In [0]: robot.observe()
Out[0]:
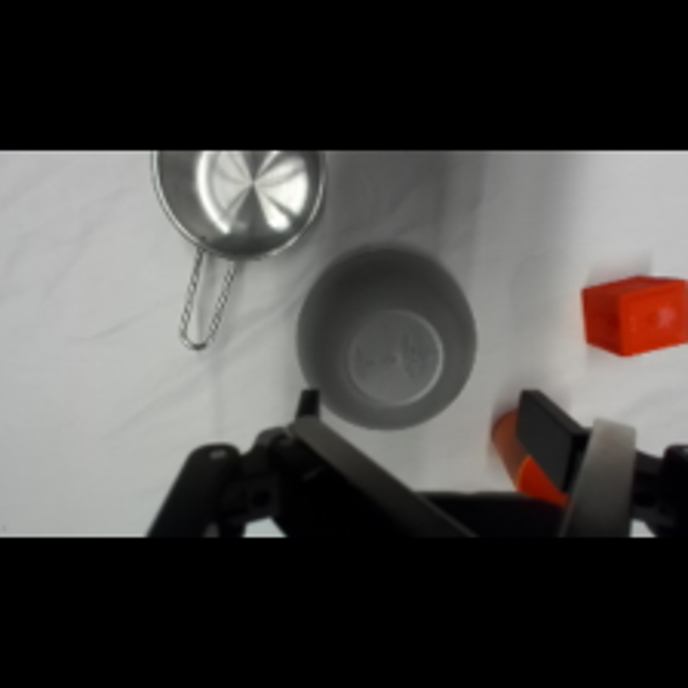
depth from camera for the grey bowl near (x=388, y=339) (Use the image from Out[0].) about 31.6cm
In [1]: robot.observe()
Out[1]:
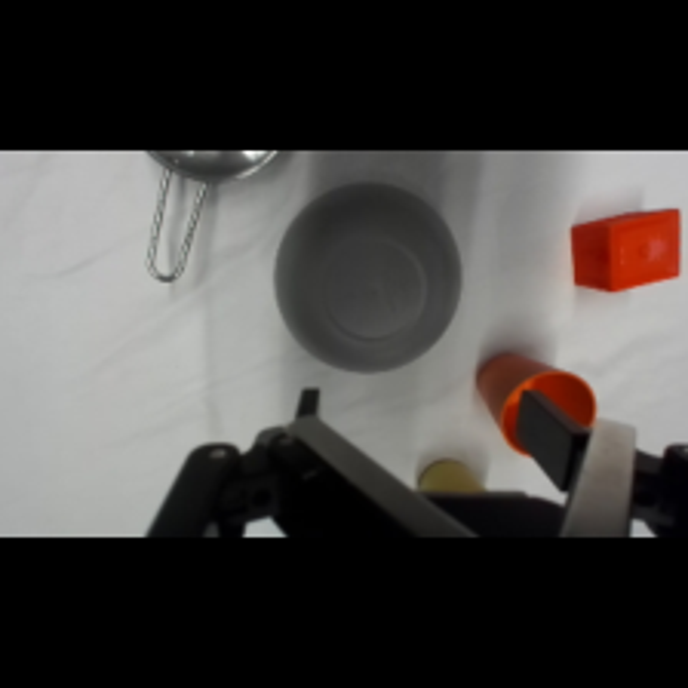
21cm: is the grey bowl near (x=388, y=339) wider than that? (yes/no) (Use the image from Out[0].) no
